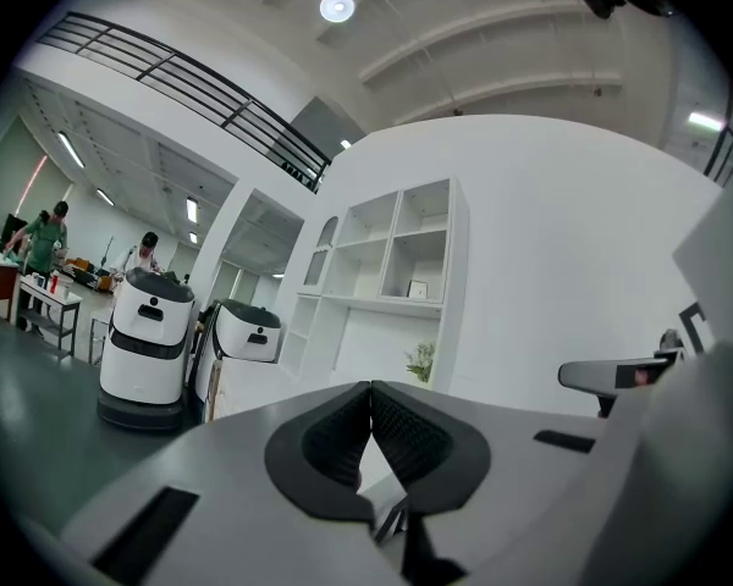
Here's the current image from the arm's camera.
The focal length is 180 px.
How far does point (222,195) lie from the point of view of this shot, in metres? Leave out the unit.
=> 2.315
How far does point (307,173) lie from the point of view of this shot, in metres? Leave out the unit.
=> 2.547
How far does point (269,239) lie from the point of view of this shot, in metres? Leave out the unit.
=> 3.509
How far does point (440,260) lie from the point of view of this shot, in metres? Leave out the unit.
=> 0.906
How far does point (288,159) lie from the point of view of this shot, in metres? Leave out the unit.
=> 2.366
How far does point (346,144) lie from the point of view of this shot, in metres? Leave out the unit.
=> 3.563
